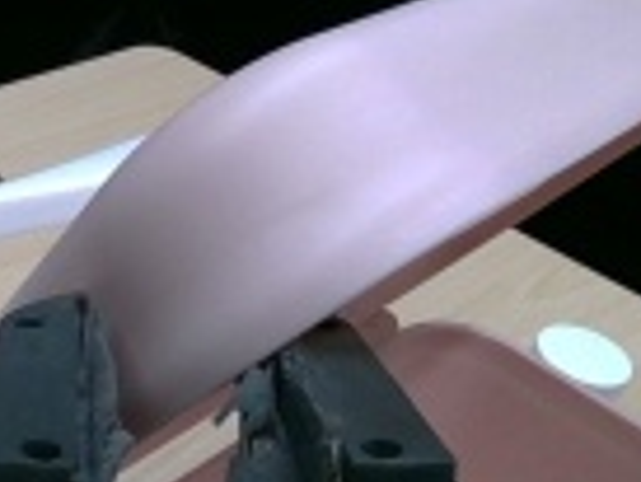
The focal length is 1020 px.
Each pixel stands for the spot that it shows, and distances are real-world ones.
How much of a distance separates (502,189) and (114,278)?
40 millimetres

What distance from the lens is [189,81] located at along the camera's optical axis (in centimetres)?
73.8

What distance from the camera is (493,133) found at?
113 millimetres

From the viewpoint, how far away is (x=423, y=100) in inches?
4.28

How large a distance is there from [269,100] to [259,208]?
0.42 inches

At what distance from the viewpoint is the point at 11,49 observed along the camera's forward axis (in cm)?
157.8

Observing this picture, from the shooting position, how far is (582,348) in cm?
47.5

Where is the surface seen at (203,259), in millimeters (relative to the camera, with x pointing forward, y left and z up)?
(98, 11, -2)

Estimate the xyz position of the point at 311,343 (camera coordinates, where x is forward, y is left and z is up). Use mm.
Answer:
(98, 1, -10)

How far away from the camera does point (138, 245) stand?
0.104 metres

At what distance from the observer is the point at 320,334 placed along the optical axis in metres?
0.102

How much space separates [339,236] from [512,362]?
242mm

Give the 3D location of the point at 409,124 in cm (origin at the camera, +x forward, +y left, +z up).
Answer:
(10.4, -0.8, 1.1)

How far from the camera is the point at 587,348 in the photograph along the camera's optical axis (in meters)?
0.476

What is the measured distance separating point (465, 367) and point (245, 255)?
0.809 ft

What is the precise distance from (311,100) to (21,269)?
0.439 m

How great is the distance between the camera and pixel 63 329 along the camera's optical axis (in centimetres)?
9.8

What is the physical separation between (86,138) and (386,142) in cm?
56.4
